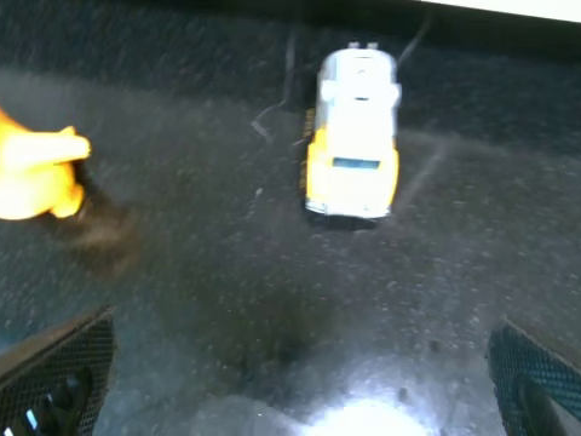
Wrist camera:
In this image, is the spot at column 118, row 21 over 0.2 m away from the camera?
yes
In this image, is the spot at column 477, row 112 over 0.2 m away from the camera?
yes
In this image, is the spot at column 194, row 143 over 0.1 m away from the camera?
yes
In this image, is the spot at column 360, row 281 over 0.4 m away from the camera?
no
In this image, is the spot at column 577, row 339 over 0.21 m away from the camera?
yes
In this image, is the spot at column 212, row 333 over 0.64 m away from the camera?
no
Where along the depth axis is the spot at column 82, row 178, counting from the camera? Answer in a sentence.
It's 0.305 m away.
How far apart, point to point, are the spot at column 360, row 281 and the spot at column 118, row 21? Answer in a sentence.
The distance is about 0.323 m.
